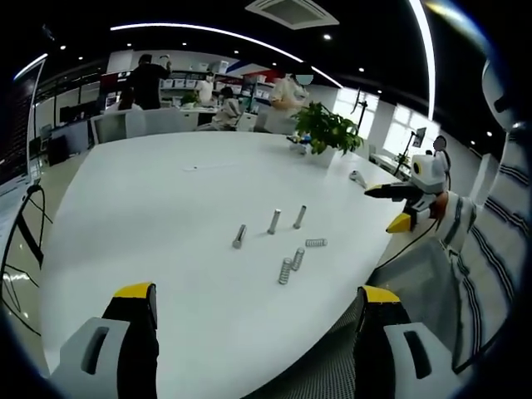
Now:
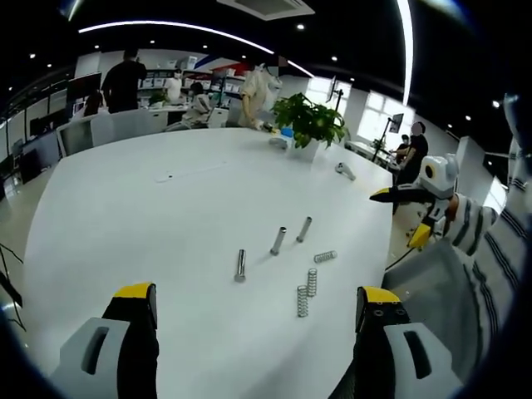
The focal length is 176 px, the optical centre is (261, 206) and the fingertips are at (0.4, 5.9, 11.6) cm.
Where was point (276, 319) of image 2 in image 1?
[259, 280]
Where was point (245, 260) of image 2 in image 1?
[245, 233]
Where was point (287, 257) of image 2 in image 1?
[281, 237]
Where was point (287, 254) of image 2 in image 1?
[281, 235]
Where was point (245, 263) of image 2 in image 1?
[244, 235]
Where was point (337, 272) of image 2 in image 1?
[325, 257]
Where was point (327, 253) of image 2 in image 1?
[318, 240]
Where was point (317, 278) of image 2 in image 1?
[303, 257]
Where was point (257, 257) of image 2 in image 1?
[255, 233]
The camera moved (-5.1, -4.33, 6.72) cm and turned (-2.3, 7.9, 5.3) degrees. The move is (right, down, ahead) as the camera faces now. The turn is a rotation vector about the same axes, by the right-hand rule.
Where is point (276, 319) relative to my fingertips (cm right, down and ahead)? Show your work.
Match in image 1: (259, 280)
Lens distortion: too large to triangulate
Depth by eye: about 20.7 cm
Right of the camera: about 2.1 cm
Down from the camera: about 15.6 cm
From the fingertips = (right, down, depth) - fingertips = (2.1, 15.6, 20.7) - (0.4, 5.9, 11.6) = (1.7, 9.7, 9.1) cm
Between the fingers? no
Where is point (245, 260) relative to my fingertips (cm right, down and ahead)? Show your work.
Match in image 1: (245, 233)
Lens distortion: small
Corrected for the turn = (245, 233) rotated by (2.3, -7.9, -5.3) degrees = (223, 229)
Shift in y = 229 - 260 = -31 px
Pixels from centre = 229 - 206 = 23 px
Depth = (focal length * move down - pixels from centre * move ahead) / shift = (176 * (-4.33) - 23 * 6.72) / (-31) = (-762.08 - 154.56) / (-31) = -916.64 / (-31) = 29.6 cm
Right of the camera: about -2.7 cm
Down from the camera: about 9.3 cm
From the fingertips = (right, down, depth) - fingertips = (-2.7, 9.3, 29.6) - (0.4, 5.9, 11.6) = (-3.1, 3.4, 18.0) cm
Between the fingers? no
